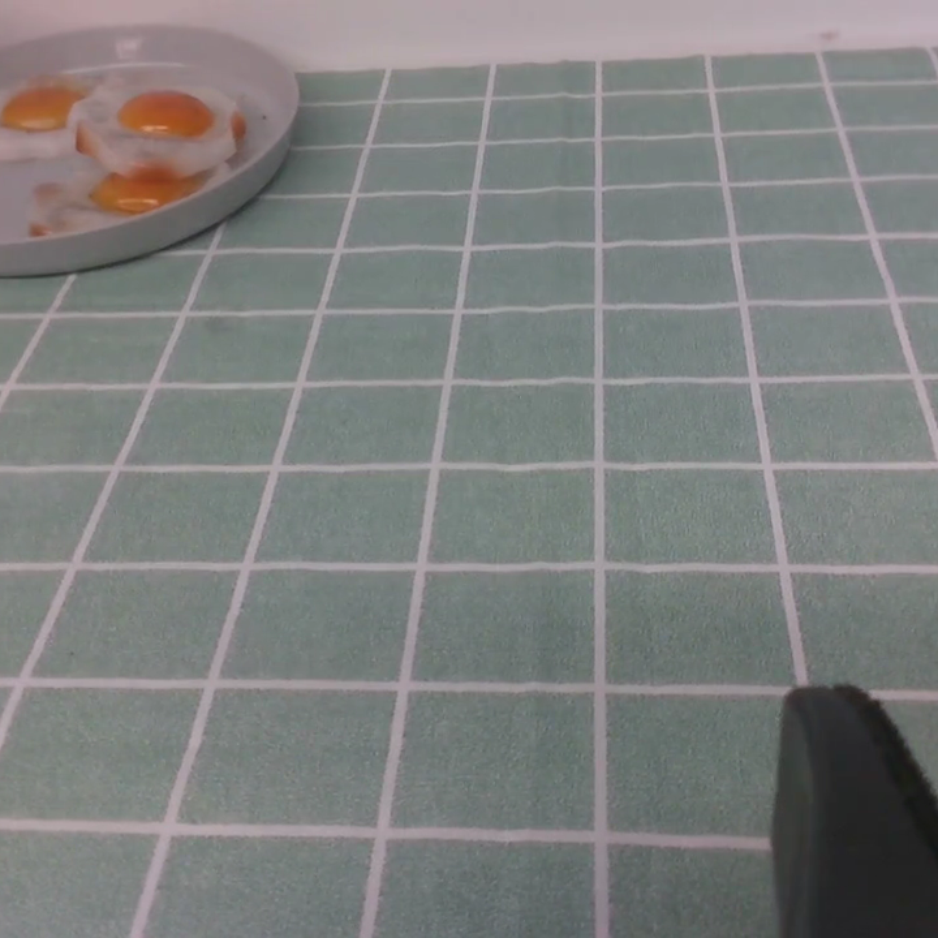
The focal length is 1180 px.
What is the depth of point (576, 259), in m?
0.427
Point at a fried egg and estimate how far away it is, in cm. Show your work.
Location: (156, 128)
Edges: (74, 127), (245, 127)
Size in pixels = 245 - 74 = 171 px
Actual size ≈ 6.8 cm
Depth = focal length * actual size / size in pixels = 1180 * 6.8 / 171 = 46.9 cm
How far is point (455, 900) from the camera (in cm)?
25.0
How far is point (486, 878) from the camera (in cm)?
25.3
